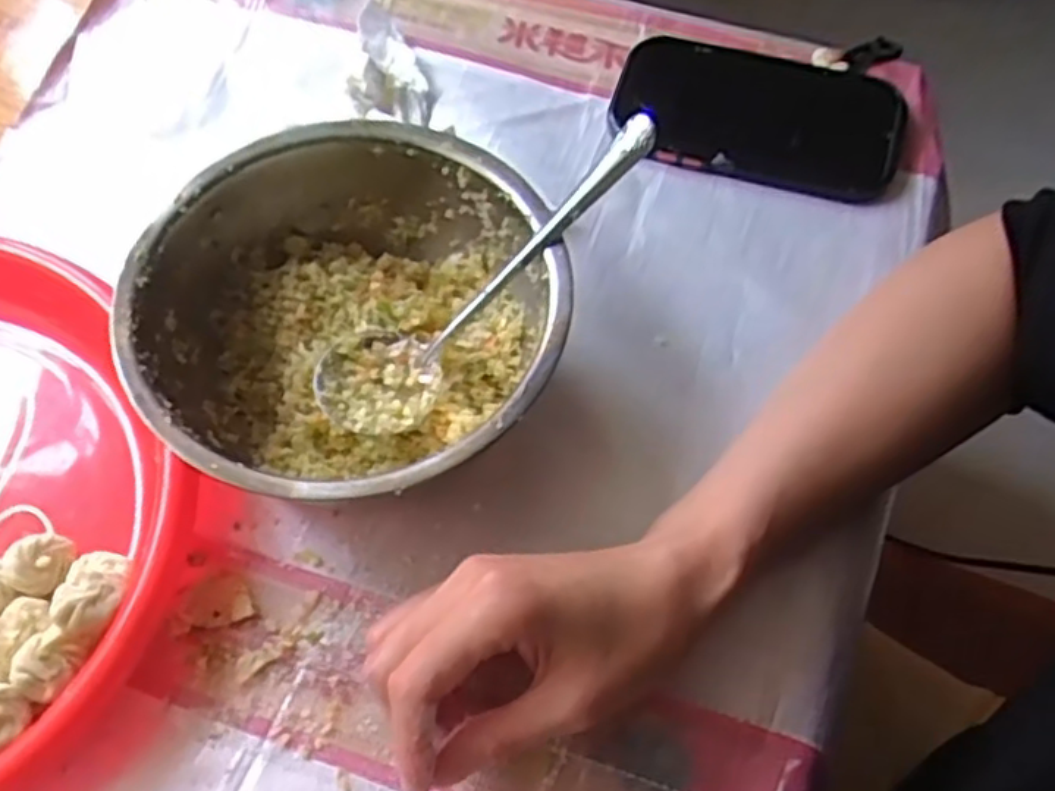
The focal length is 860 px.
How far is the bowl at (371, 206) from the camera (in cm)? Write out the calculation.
Edge pixels: (112, 309), (574, 309)
True size across the line of sight ~ 20.7 cm
Size in the image = 574 - 112 = 462 px
Distance = focal length * true size / size in the image = 860 * 20.7 / 462 = 38.5 cm
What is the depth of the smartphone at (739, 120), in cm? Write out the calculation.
Edge pixels: (616, 86), (903, 147)
True size across the line of sight ~ 16.2 cm
Size in the image = sqrt((903 - 616)**2 + (147 - 86)**2) = 293 px
Distance = focal length * true size / size in the image = 860 * 16.2 / 293 = 47.5 cm
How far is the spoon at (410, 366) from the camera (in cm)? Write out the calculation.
Edge pixels: (317, 406), (653, 147)
True size across the line of sight ~ 17.9 cm
Size in the image = sqrt((653 - 317)**2 + (406 - 147)**2) = 424 px
Distance = focal length * true size / size in the image = 860 * 17.9 / 424 = 36.3 cm
